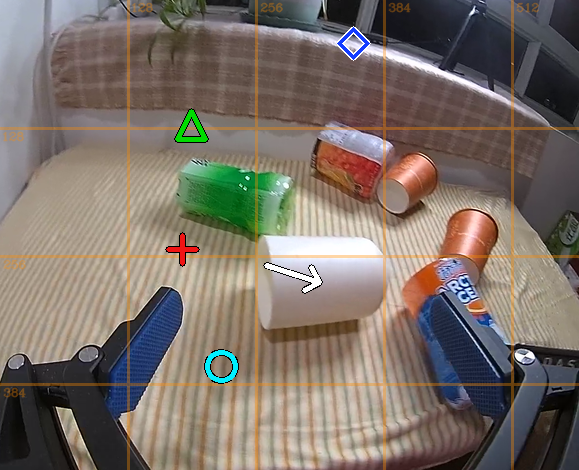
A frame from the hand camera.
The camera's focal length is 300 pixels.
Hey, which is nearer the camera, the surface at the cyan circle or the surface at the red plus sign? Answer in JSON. {"value": "surface at the cyan circle"}
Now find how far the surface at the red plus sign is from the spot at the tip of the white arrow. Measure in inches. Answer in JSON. {"value_in": 6.0}
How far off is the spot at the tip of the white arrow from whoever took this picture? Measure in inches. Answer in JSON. {"value_in": 8.2}
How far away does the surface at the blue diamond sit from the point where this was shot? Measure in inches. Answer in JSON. {"value_in": 15.2}
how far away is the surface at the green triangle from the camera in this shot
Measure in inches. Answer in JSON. {"value_in": 16.5}
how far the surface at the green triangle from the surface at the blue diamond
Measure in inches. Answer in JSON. {"value_in": 11.1}
